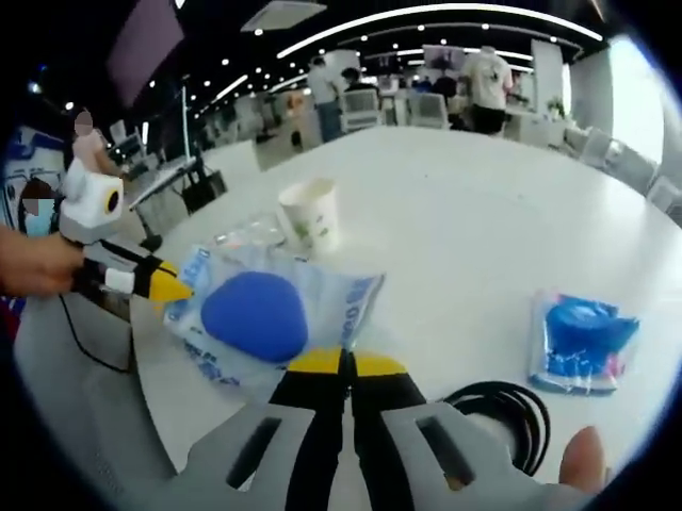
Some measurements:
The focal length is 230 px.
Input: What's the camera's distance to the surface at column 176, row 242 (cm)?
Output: That's 42.4 centimeters.
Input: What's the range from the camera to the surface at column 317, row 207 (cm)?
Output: Estimated at 24.9 centimeters.
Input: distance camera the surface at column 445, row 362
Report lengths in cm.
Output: Approximately 15.4 centimeters.
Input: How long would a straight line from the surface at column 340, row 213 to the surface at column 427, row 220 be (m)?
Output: It comes to 0.140 meters.
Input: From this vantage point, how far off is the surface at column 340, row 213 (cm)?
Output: Depth: 36.6 centimeters.
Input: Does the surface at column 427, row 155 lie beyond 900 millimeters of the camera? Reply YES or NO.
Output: NO
